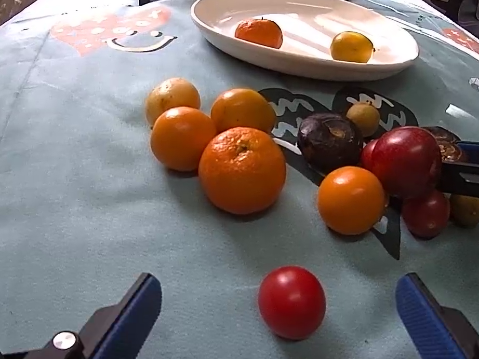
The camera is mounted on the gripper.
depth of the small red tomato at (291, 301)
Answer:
Its depth is about 11.7 cm.
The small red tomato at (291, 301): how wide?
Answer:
Around 2.8 cm, I'd say.
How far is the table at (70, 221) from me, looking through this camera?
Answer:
Close to 14.9 cm.
